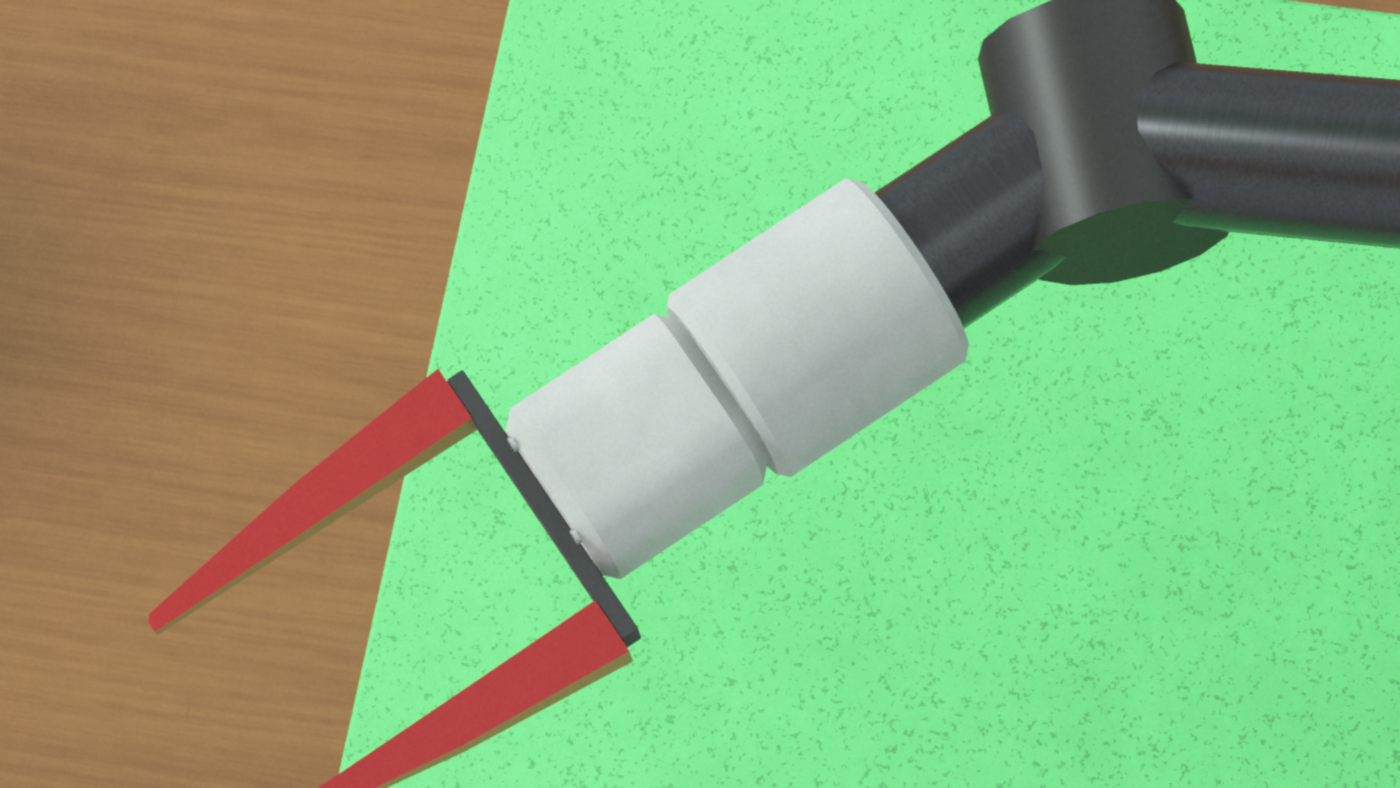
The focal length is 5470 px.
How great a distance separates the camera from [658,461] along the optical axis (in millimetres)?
1607

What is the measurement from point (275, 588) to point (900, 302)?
1342mm

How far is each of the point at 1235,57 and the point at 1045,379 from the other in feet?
0.449

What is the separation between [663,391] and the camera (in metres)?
1.612

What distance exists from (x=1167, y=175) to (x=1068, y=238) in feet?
0.116

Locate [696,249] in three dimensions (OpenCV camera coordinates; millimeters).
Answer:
(-1, -52, 1962)

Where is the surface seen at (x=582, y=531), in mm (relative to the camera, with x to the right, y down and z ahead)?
(-35, 40, 1608)

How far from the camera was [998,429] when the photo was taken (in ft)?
6.310

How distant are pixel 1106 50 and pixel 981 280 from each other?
78mm

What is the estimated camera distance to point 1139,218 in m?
1.619

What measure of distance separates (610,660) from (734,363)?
9.5 centimetres

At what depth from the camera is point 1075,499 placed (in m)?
1.911

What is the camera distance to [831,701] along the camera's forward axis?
1903 millimetres

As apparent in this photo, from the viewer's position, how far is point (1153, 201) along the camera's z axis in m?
1.608

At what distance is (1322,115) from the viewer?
1588 millimetres

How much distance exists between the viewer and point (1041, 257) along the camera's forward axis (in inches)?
64.19

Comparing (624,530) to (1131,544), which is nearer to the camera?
(624,530)

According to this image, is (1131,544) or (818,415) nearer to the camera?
(818,415)

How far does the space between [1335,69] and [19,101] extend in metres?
1.239

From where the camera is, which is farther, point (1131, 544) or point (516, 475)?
point (1131, 544)

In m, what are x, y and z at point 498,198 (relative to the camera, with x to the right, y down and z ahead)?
(-0.073, -0.071, 1.980)
